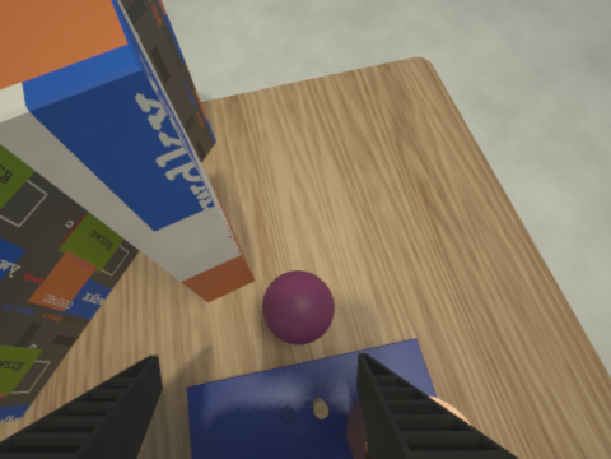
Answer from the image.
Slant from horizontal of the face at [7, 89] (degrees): 0
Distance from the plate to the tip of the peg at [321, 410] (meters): 0.04
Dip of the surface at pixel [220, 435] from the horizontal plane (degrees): 0
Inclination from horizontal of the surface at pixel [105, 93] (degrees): 90
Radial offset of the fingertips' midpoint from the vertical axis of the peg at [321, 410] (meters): 0.03
